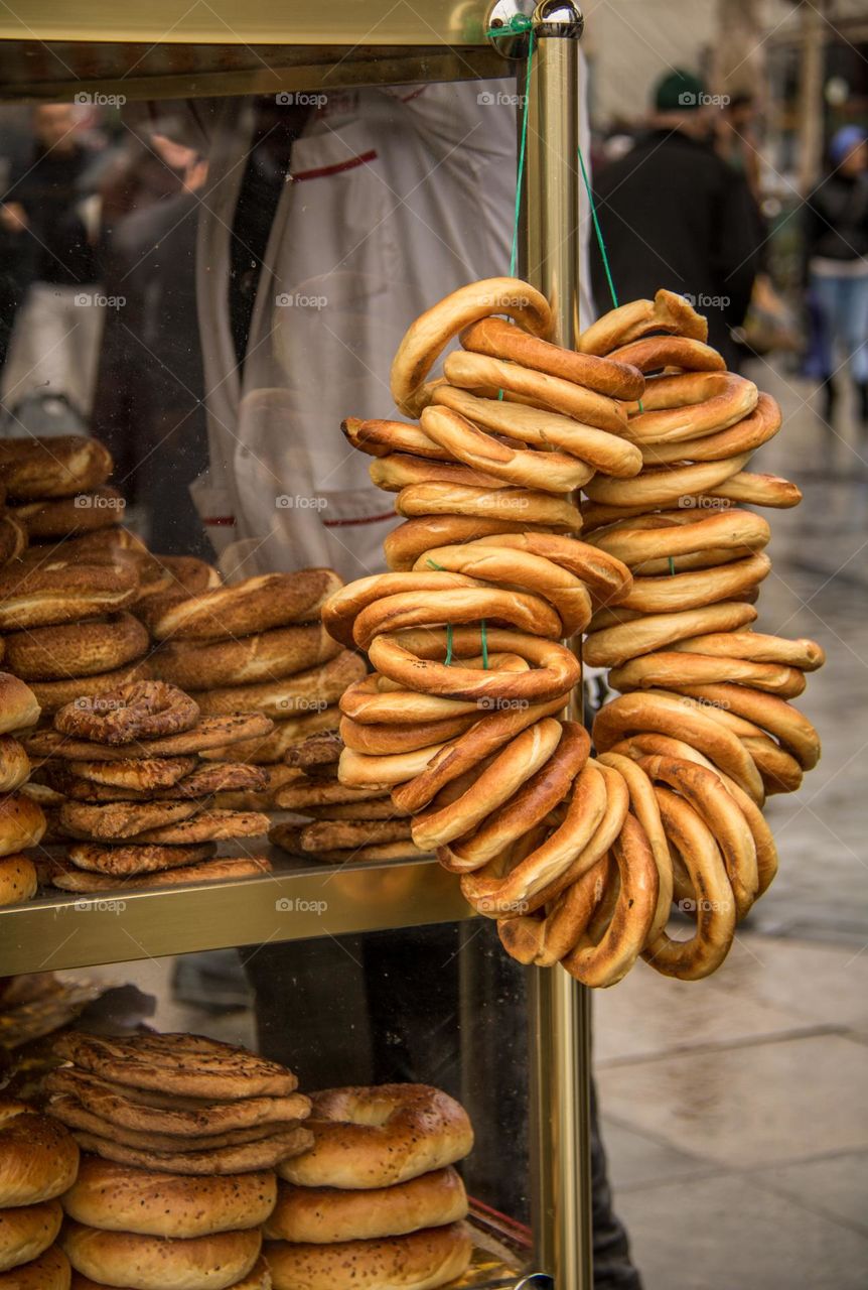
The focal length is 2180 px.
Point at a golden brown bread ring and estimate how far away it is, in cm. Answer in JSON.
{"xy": [160, 879], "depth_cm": 139.6}
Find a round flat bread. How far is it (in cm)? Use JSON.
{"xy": [171, 1107], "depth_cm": 147.0}
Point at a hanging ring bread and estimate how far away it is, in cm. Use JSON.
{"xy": [545, 429], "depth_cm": 132.5}
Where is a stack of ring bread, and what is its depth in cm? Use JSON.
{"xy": [555, 589], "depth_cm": 132.1}
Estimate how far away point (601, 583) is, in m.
1.347
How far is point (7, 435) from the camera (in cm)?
151.3
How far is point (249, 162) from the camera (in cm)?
151.7
